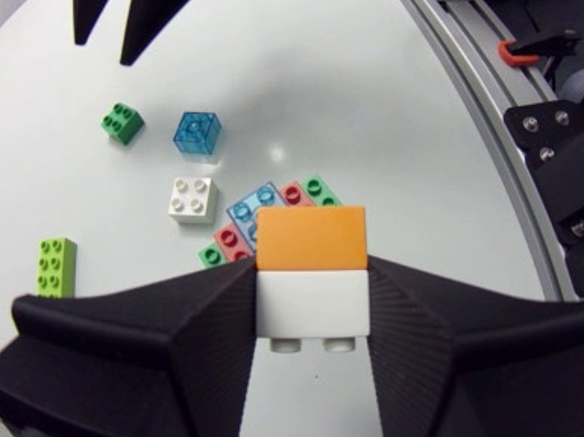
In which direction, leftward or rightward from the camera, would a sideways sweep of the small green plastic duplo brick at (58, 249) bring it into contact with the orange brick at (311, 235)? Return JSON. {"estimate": "rightward"}
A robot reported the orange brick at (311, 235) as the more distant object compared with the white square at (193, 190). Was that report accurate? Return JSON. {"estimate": "no"}
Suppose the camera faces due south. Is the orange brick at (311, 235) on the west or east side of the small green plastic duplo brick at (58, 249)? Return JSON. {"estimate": "west"}
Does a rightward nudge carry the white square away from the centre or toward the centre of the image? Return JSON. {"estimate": "toward the centre"}
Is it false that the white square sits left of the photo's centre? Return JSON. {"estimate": "no"}
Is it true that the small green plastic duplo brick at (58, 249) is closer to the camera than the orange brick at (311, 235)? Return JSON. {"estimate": "no"}
